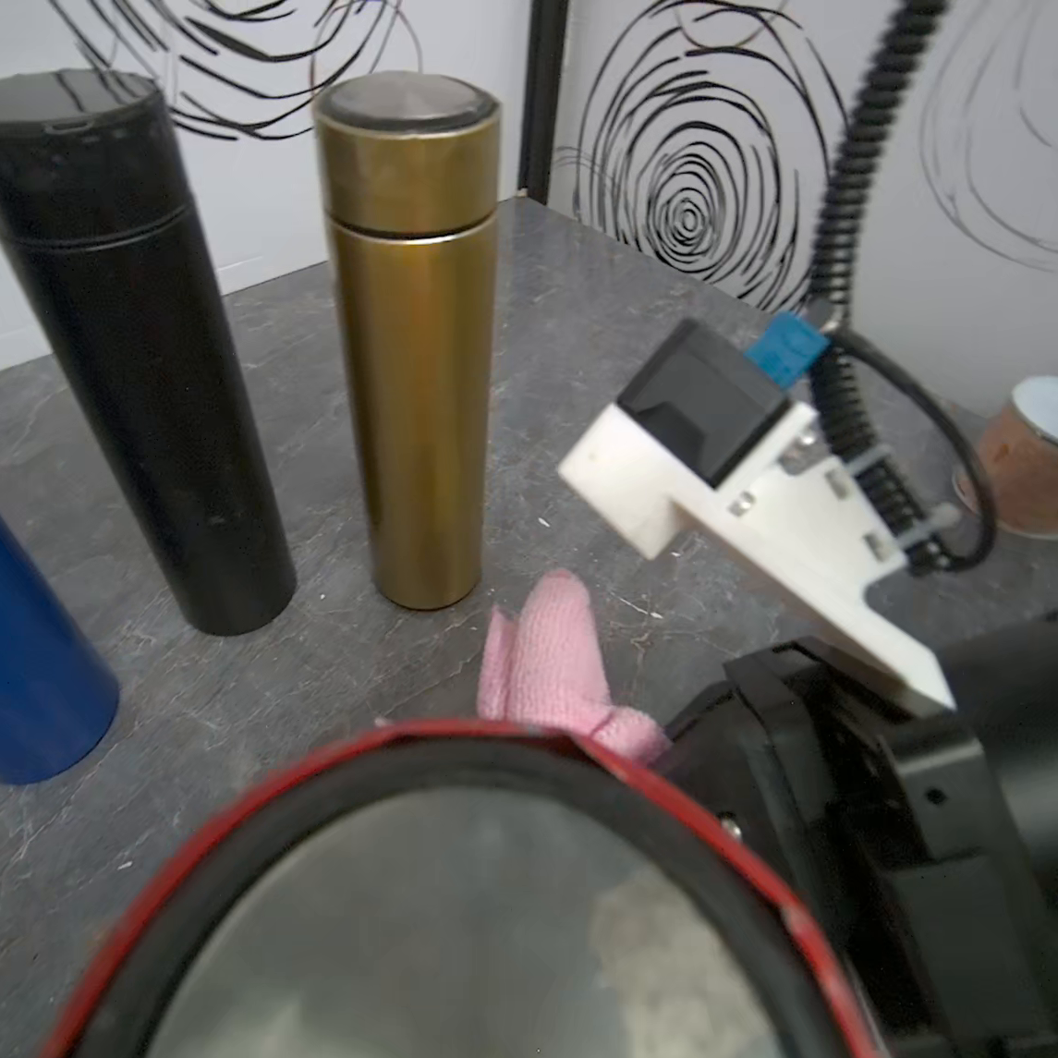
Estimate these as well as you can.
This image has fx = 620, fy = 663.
**Question:** I'm about to grab the dark cylinder @ [66, 140]. How wide is it?
**Answer:** Something like 6.1 cm.

**Question:** Depth estimate for the pink cloth @ [546, 683], please.
**Answer:** Roughly 16.7 cm from the viewpoint.

